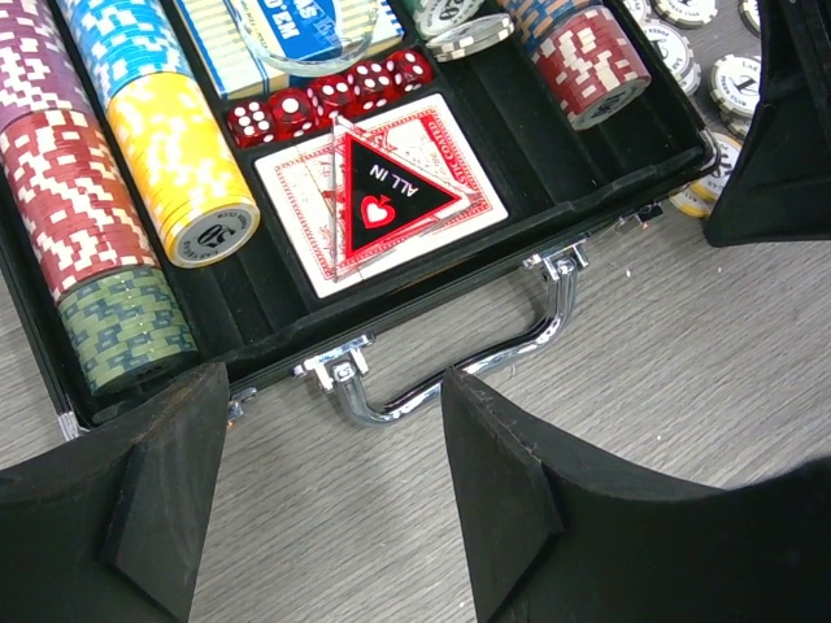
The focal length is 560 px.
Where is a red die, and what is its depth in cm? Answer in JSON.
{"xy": [252, 129], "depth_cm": 23.5}
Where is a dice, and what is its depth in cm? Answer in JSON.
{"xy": [372, 81], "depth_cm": 24.7}
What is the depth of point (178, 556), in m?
0.106
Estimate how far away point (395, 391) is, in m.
0.242
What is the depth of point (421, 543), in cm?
22.7
